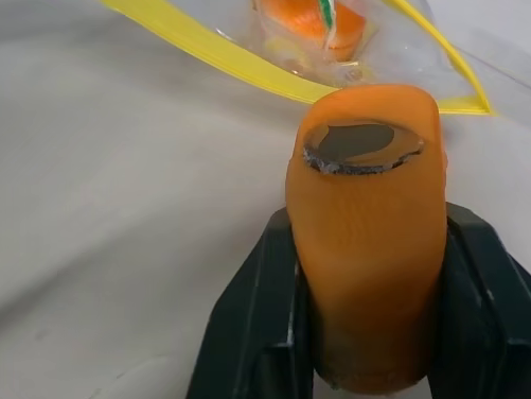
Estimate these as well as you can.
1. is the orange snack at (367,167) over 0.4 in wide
Yep
